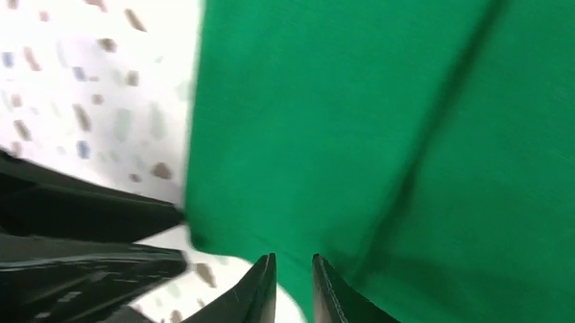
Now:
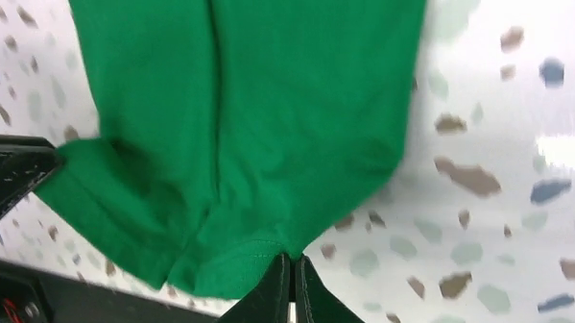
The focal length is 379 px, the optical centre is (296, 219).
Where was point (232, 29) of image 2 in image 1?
[468, 141]
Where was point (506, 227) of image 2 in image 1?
out of view
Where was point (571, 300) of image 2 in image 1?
out of view
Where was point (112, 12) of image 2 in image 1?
[264, 53]
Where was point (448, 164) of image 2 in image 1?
out of view
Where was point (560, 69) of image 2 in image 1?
out of view
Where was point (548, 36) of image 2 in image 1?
out of view
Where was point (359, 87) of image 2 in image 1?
out of view
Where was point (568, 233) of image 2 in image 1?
out of view
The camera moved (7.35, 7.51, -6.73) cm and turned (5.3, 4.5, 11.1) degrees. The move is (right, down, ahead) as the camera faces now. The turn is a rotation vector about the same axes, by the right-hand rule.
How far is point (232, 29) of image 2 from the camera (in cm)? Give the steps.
Match in image 1: (468, 141)
Lens distortion: small
With the camera's turn undone = (468, 141) rotated by (-5.3, -4.5, -11.1) degrees = (417, 151)
Disparity in x = 417 − 232 = 185 px
Pixels from centre = 417 − 296 = 121 px
Depth = (focal length × move right − pixels from centre × move ahead) / disparity = (379 × 7.35 − 121 × (-6.73)) / 185 = (2785.65 − (-814.33)) / 185 = 3599.98 / 185 = 19.5 cm
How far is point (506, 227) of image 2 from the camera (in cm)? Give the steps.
Match in image 1: out of view, so can't triangulate
Estimated depth ≈ 17.7 cm
